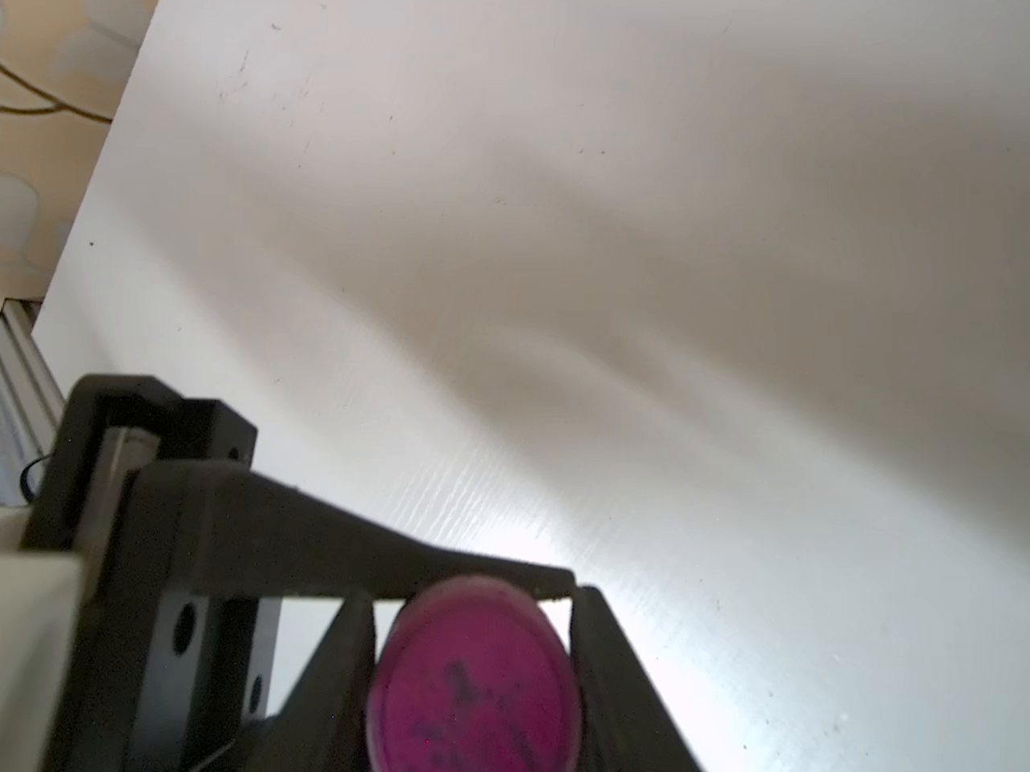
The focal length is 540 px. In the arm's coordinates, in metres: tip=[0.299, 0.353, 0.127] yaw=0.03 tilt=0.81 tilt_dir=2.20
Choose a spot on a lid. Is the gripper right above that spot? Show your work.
Lid: pixel (475, 688)
Going straight down, the gripper lands at: (630, 528)
Offset right in the picture ~ 0.014 m (as if seen from straight overhead; perspective puts the point's pixel left of the landing spot)
Offset up in the picture ~ 0.002 m
Picture right, in the arm's axes = (cos(yaw), sin(yaw)) = (cos(0.03), sin(0.03)) = (1.000, 0.030)
Picture up, in the arm's axes = (-sin(yaw), cos(yaw)) = (-0.030, 1.000)
Move = offset right * picture right + offset up * picture up = 0.014 * (1.000, 0.030) + 0.002 * (-0.030, 1.000) = (0.014, 0.002) m
Goal = tip + move = (0.299, 0.353) + (0.014, 0.002) = (0.313, 0.355) m
Length of the move = sqrt(0.014**2 + 0.002**2) = 0.014 m
Lined up (within 0.02 m)? 0.014 < 0.02, so yes
